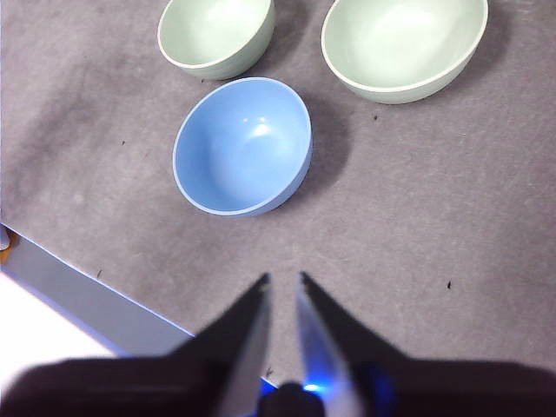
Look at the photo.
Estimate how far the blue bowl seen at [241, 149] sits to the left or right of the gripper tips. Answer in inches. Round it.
I'd say 2 inches to the left.
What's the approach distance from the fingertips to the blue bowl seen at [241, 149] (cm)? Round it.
Approx. 29 centimetres.
